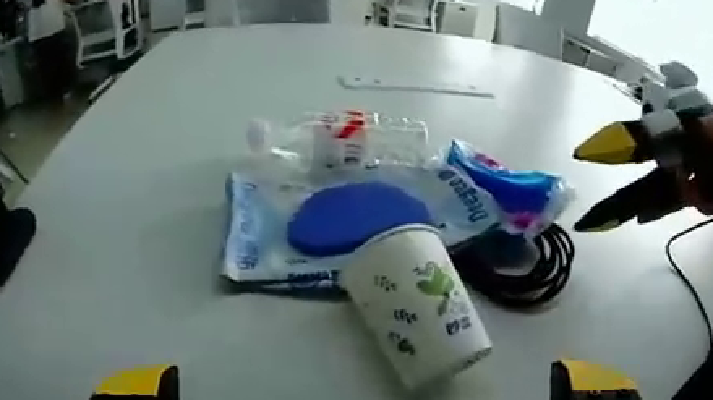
In a nearest-first ordering of the paper cup and the blue disc by distance from the camera, would placing the blue disc second be wrong or correct?
[1] correct [2] wrong
[1]
Were both items moved onto the same ray from the camera without changing their distances, which would be the occluded one, the paper cup or the blue disc?
[1] the blue disc [2] the paper cup
[1]
